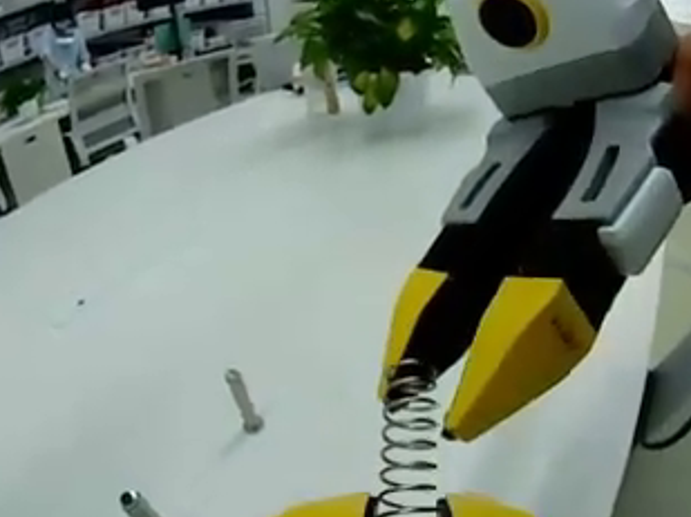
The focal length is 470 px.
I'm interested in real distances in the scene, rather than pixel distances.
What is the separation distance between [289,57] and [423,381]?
1580 millimetres

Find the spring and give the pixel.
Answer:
(410, 448)

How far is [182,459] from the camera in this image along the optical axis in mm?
318

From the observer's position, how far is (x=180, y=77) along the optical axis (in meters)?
2.891

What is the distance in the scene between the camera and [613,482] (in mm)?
247

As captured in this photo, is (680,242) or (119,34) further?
(119,34)

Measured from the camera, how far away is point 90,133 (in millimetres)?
2629

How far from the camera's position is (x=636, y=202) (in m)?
0.113

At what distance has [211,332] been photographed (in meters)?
0.444

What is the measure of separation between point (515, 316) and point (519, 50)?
0.100m

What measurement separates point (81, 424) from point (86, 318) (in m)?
0.172

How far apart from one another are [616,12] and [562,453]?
273 mm

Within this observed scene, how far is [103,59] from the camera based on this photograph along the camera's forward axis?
4.723 metres

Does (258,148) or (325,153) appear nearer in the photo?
(325,153)

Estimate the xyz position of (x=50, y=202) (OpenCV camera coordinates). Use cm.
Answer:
(-65.9, -12.8, 89.6)

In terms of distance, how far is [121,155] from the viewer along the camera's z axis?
110.1 centimetres

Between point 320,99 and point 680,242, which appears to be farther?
point 680,242

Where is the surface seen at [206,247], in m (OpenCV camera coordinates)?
(-0.182, -0.015, 0.599)
